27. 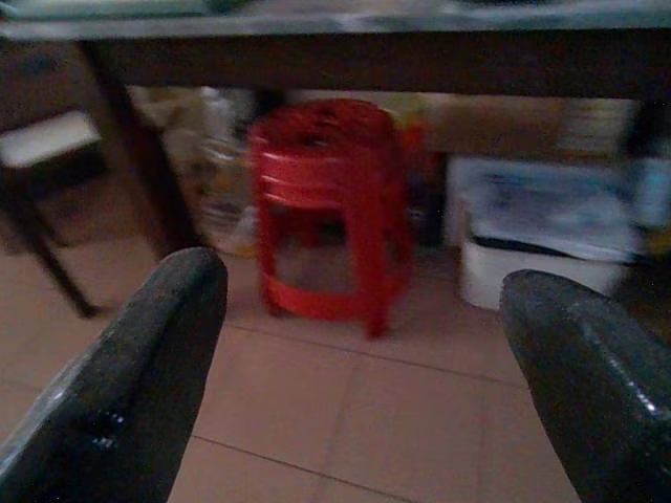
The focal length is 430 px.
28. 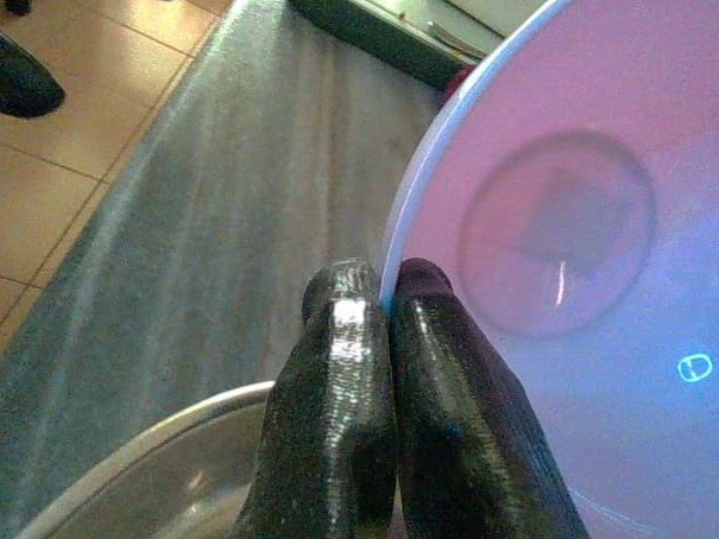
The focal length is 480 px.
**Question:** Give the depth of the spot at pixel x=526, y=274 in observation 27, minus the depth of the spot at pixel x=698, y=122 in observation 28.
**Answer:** -2.6 centimetres

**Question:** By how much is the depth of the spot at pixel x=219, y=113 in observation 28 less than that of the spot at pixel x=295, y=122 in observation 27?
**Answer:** 65.6 centimetres

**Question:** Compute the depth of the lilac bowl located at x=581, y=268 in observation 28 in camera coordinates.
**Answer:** 13.8 centimetres

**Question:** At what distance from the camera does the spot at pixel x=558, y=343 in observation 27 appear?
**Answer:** 7.7 centimetres

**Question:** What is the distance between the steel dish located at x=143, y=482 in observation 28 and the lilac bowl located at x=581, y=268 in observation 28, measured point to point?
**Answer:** 13.0 centimetres

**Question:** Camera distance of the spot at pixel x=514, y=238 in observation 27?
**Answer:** 85.8 centimetres

